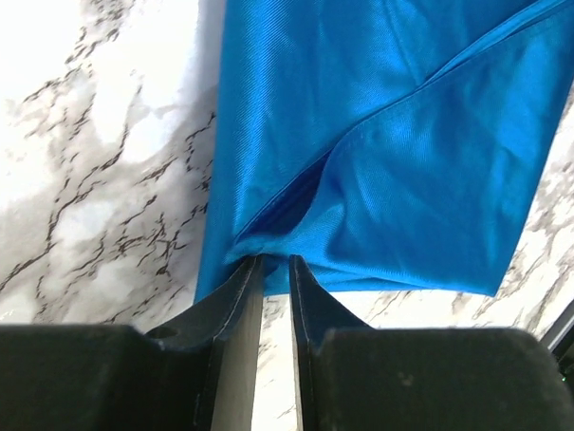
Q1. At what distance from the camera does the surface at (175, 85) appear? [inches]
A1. about 5.4 in

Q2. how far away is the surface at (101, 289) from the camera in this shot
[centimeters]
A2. about 14.2 cm

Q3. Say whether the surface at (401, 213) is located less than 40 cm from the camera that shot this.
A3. yes

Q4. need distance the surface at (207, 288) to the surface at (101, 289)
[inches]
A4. about 1.6 in

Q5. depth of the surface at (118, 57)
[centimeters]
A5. about 12.5 cm

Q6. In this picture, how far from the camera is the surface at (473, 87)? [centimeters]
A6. about 21.2 cm

